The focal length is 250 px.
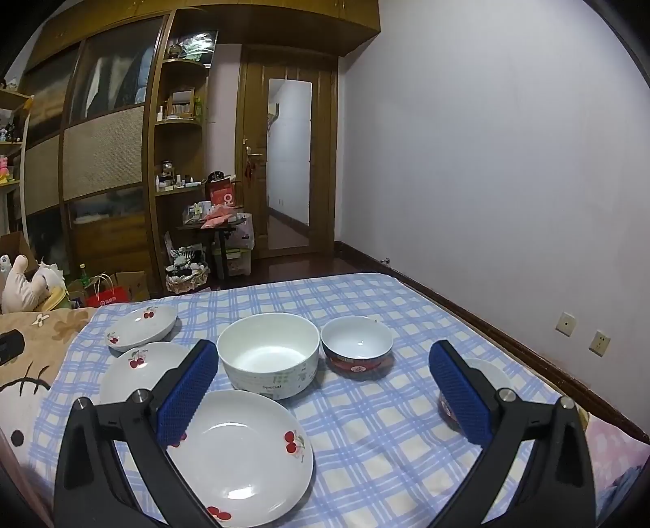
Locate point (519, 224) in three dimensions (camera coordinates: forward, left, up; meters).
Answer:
(0.857, -0.872, 0.204)

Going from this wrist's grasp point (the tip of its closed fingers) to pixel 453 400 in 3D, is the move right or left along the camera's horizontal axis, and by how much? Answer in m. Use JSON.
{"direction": "right", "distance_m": 0.047}

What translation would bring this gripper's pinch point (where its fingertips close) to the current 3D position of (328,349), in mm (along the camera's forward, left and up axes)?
(220, -5, -78)

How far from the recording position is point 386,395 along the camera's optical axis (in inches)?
12.36

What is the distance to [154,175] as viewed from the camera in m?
1.130

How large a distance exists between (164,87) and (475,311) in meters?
2.305

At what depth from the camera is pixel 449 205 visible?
1.225 meters

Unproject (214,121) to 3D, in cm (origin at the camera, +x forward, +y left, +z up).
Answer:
(163.0, 89.2, 120.7)

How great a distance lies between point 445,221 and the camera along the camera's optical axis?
4.170 ft

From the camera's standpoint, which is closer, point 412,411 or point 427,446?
point 427,446

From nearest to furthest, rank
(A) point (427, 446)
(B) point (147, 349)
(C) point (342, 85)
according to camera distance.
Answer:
(A) point (427, 446), (B) point (147, 349), (C) point (342, 85)

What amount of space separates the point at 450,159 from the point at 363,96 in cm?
106.9

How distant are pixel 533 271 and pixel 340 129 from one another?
1.992 meters

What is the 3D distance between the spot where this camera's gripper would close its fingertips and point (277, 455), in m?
0.213

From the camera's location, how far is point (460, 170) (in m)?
1.103

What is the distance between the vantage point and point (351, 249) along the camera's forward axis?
2263mm

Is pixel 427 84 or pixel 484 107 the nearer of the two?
pixel 484 107

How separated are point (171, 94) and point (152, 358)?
5.560 feet

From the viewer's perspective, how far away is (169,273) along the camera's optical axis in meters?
1.312

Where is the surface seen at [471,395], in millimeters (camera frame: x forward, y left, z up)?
(65, -48, -41)

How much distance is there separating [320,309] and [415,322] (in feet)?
0.681

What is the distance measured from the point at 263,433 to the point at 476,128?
4.631ft

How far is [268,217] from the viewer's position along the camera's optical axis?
85.54 inches

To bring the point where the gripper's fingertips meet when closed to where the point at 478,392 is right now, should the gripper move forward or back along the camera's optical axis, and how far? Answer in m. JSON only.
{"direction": "back", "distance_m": 0.066}

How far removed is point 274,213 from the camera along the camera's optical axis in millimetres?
2183

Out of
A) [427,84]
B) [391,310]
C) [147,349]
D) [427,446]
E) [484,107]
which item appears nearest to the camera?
[427,446]

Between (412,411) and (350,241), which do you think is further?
(350,241)
